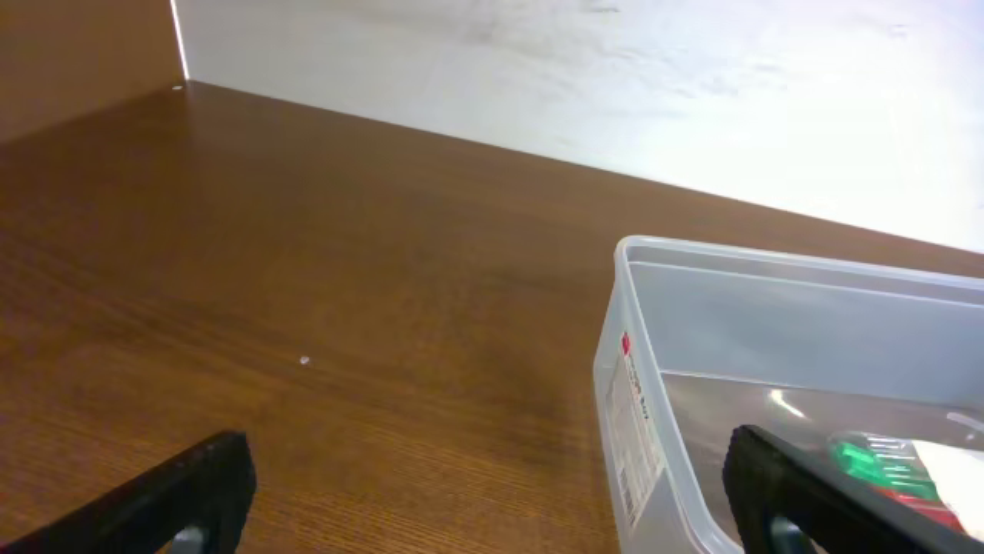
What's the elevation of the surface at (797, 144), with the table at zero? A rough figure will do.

75 mm

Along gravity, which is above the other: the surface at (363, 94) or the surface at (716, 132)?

the surface at (716, 132)

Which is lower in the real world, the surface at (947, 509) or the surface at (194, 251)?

the surface at (194, 251)

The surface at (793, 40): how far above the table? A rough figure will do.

171 mm

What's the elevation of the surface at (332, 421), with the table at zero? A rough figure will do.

0 mm

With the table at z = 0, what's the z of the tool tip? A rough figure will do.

158 mm

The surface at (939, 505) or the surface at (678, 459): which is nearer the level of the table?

the surface at (939, 505)

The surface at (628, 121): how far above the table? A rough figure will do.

61 mm

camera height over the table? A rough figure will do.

242 mm

